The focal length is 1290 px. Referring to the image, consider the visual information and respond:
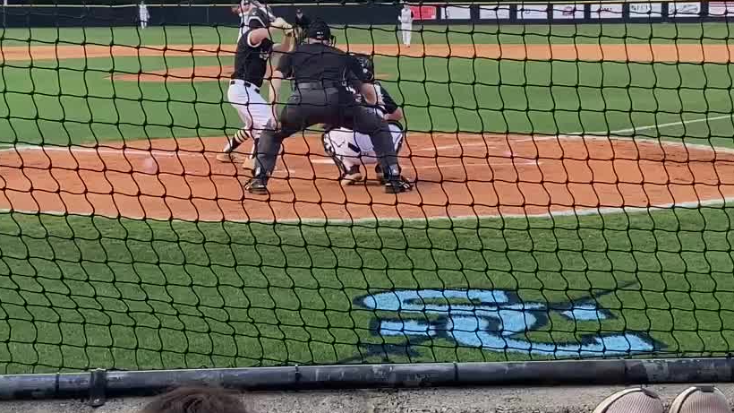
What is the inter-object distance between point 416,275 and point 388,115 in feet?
13.8

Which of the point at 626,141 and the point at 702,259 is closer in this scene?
the point at 702,259

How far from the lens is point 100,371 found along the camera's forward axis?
3500 mm

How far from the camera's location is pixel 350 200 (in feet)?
32.7

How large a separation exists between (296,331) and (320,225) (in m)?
2.88

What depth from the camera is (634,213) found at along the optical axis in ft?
28.9

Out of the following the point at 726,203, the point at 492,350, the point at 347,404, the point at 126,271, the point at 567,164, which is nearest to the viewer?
the point at 347,404

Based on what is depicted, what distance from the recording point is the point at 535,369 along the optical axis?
357cm

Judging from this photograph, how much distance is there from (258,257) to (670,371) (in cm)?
422

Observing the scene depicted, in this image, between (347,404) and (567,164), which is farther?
(567,164)

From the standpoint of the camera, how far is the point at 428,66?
2336 cm

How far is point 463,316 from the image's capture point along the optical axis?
20.5 feet

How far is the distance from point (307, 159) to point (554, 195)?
3211 millimetres

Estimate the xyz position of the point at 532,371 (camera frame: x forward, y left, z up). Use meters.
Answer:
(3.56, -0.45, -0.45)

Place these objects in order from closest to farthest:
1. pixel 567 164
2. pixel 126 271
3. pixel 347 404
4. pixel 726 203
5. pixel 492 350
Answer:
pixel 347 404
pixel 492 350
pixel 126 271
pixel 726 203
pixel 567 164

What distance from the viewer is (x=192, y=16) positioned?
25583mm

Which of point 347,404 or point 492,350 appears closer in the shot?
point 347,404

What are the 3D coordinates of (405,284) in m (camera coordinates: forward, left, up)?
(6.97, -0.21, -0.42)

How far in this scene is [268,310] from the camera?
6176mm

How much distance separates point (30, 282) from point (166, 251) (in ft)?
3.32

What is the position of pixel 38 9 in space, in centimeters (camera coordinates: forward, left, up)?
(629, 161, 96)

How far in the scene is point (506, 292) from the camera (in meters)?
6.76

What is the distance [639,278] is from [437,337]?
1.61 meters
